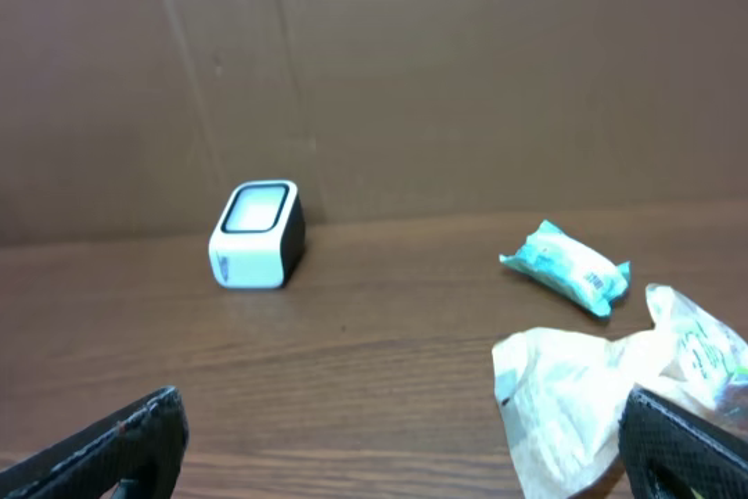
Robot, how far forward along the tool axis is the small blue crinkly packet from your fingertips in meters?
0.326 meters
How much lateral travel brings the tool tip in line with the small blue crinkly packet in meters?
Right: 0.147 meters
